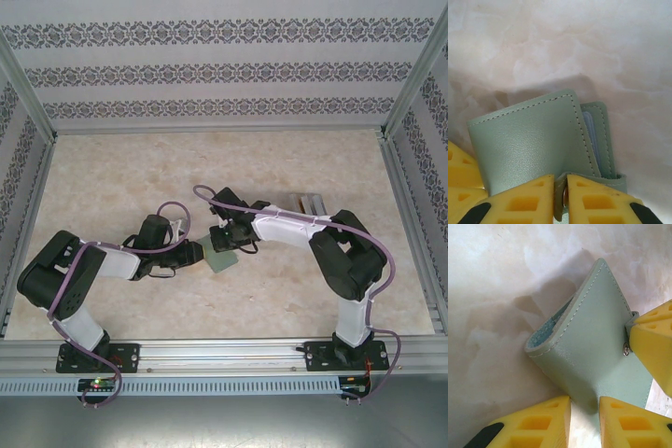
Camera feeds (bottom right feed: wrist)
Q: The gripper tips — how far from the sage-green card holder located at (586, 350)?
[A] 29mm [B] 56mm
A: A
